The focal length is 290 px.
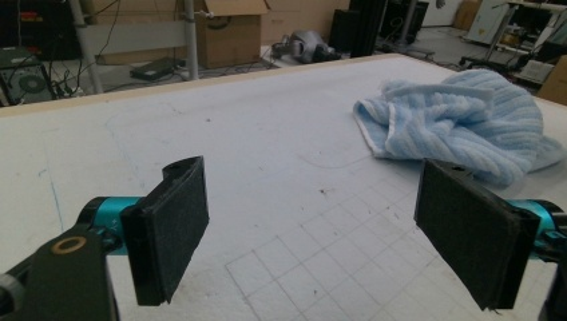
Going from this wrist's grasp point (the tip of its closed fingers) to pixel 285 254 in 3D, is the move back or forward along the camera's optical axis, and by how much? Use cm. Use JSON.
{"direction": "forward", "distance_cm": 6.9}

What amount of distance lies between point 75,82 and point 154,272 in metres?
2.132

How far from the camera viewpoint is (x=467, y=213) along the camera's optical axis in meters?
0.077

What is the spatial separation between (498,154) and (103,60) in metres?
2.544

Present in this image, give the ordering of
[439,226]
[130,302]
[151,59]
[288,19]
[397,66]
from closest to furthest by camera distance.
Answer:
[439,226], [130,302], [397,66], [151,59], [288,19]

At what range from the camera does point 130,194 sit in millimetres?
213

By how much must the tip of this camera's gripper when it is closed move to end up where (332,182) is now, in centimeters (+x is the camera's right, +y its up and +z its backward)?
(3.2, -1.1, -13.5)

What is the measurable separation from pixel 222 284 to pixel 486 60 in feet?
12.528

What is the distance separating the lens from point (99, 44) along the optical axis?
1.527 meters

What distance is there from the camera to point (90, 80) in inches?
62.11

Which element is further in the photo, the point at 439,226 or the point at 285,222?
the point at 285,222

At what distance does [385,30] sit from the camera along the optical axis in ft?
11.227

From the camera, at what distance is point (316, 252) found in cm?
18.6

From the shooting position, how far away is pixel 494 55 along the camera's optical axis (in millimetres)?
3251

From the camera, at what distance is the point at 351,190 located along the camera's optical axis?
24.2 cm

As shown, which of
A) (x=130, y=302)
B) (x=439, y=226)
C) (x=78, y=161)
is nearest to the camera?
(x=439, y=226)

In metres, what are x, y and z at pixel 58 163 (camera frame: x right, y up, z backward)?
(-0.183, -0.003, -0.233)

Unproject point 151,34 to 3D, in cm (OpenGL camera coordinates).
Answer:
(-77.2, 74.0, -168.9)

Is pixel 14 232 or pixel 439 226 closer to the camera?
pixel 439 226

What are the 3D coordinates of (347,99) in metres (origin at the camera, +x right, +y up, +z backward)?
(0.089, 0.085, -0.408)

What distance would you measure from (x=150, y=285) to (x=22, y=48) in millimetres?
1801

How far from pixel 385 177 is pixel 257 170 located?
0.115 metres

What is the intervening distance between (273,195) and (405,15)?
3.805m

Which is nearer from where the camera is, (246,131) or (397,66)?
(246,131)

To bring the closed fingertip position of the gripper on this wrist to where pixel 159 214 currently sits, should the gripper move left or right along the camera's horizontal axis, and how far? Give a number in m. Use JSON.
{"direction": "left", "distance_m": 0.039}

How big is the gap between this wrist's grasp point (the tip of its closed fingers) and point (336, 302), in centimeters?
8.7

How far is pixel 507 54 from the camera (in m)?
3.243
